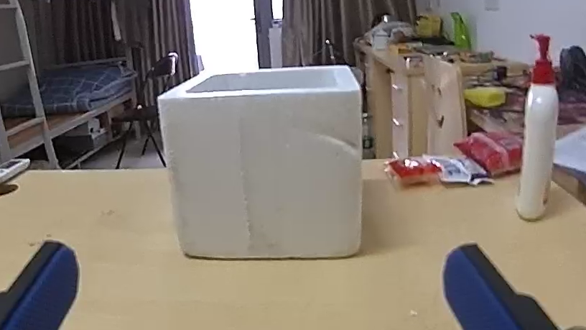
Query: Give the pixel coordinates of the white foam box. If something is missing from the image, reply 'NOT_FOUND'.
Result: (266, 162)
